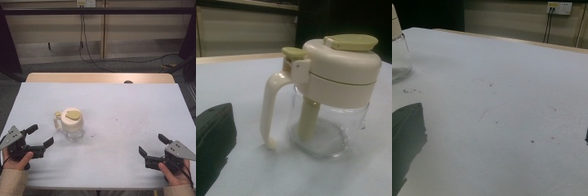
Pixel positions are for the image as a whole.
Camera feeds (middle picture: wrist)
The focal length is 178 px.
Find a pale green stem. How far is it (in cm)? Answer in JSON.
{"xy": [307, 118], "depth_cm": 18.2}
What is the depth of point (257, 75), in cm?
36.2
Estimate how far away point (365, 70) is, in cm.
15.1
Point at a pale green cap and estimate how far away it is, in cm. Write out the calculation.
Location: (351, 41)
Edges: (323, 42), (377, 42)
Size in pixels = 377 - 323 = 54 px
Real size: about 5.1 cm
Depth = focal length * real size / size in pixels = 178 * 5.1 / 54 = 16.8 cm
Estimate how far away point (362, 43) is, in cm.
16.1
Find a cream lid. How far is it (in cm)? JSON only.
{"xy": [344, 68], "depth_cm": 14.7}
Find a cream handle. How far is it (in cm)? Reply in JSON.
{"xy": [271, 107], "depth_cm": 16.6}
